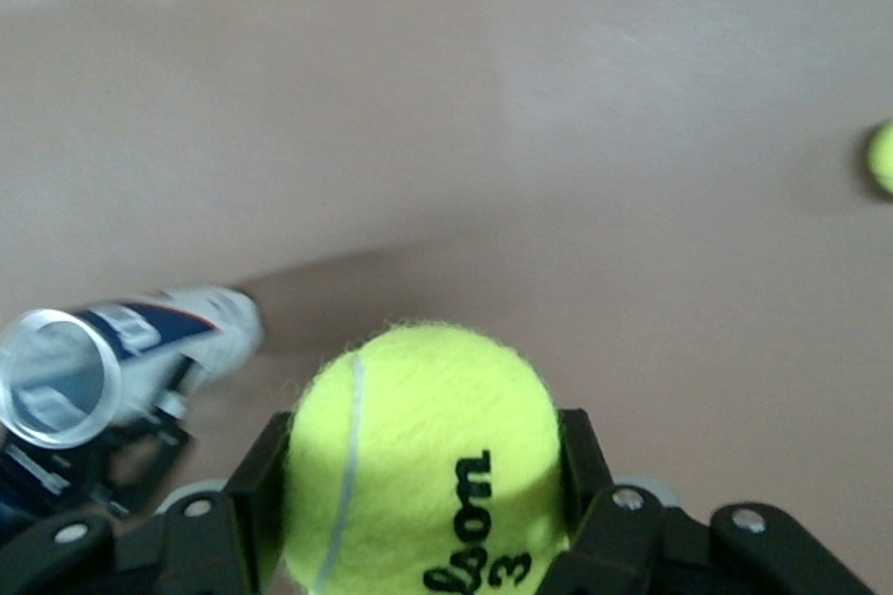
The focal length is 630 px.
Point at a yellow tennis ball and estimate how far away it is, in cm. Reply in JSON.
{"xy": [422, 460], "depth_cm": 11.7}
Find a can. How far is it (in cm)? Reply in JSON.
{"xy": [118, 361], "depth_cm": 35.5}
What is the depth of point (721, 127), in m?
0.515
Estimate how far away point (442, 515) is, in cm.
11.3
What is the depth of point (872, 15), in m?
0.494
